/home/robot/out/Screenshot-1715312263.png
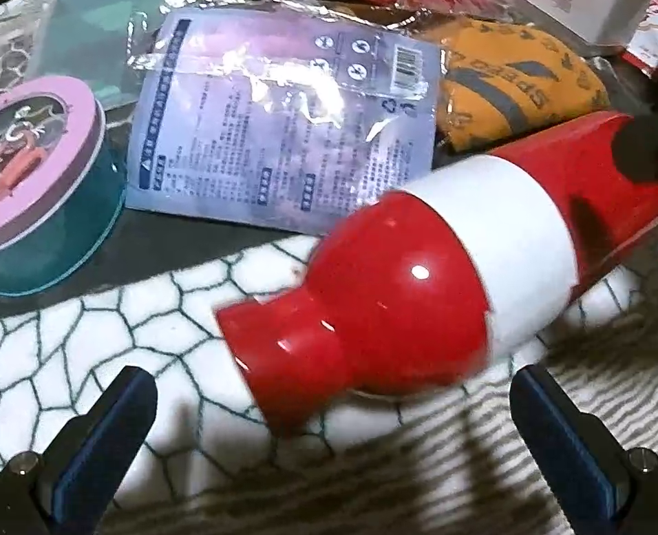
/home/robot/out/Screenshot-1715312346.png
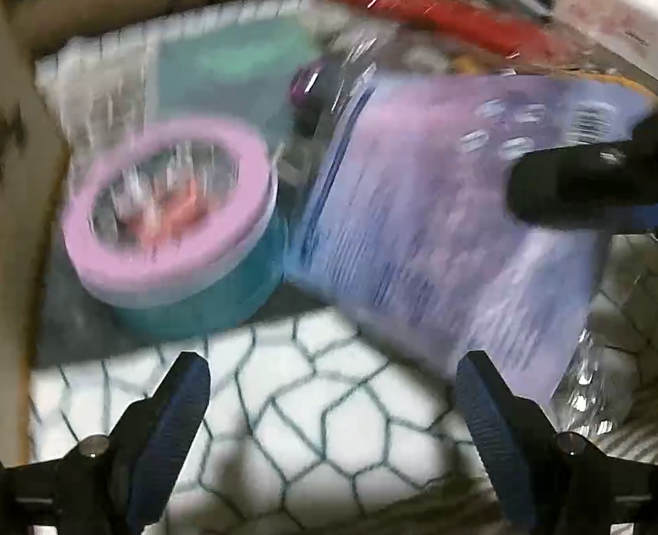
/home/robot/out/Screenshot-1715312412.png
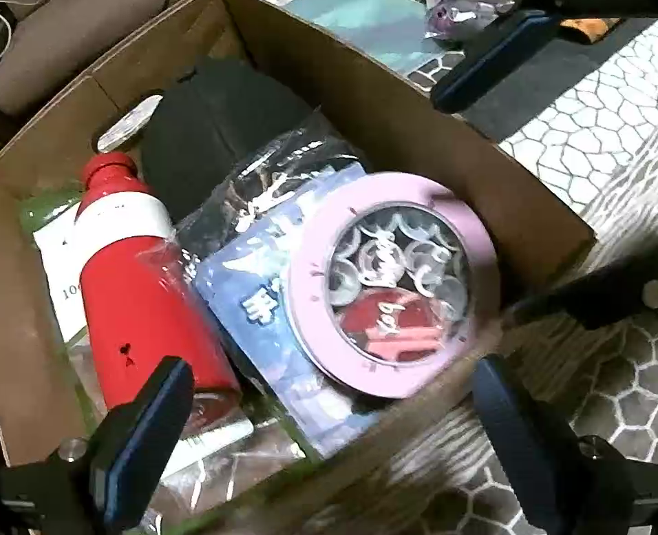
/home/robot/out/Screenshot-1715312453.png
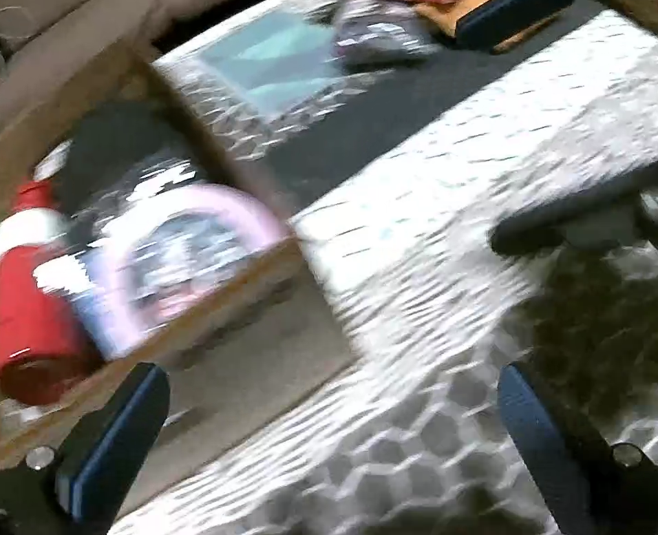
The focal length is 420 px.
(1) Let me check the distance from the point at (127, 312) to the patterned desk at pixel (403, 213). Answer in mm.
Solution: 218
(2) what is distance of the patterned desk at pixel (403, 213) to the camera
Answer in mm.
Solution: 332
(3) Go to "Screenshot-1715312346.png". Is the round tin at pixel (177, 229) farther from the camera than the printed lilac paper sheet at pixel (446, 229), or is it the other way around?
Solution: round tin
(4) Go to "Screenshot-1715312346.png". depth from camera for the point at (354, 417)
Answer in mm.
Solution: 171
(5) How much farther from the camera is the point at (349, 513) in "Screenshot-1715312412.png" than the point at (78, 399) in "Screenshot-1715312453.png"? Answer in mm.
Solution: 99
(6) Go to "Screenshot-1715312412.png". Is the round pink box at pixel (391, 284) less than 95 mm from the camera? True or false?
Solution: false
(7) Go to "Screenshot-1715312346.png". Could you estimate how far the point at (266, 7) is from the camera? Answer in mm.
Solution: 454
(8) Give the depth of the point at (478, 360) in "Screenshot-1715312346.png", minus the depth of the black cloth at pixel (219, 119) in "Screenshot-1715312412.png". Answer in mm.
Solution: -143
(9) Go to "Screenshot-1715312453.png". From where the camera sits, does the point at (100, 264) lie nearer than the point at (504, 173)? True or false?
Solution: true
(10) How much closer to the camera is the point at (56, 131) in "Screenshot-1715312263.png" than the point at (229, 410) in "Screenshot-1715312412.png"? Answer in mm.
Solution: 62
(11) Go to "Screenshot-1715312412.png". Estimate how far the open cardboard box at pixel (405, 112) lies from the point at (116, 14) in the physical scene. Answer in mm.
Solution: 954
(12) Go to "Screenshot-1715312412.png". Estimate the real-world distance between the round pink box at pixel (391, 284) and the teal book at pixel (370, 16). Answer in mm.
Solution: 404
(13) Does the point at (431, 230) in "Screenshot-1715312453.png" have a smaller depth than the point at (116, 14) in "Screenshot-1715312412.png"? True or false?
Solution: true
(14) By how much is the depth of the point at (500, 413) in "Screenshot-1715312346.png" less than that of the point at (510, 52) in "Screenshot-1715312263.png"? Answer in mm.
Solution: 141
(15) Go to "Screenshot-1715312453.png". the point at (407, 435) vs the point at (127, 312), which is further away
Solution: point at (407, 435)
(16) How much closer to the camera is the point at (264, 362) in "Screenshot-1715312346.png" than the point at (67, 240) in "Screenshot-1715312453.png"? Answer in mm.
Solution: 72
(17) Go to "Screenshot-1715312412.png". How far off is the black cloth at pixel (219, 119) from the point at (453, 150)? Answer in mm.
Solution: 149
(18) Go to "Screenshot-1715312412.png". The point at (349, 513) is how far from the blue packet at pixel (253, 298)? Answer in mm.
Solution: 154
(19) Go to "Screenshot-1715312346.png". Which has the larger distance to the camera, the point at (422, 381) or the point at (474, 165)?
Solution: point at (422, 381)
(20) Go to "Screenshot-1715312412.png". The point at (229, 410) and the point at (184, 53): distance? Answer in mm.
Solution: 285
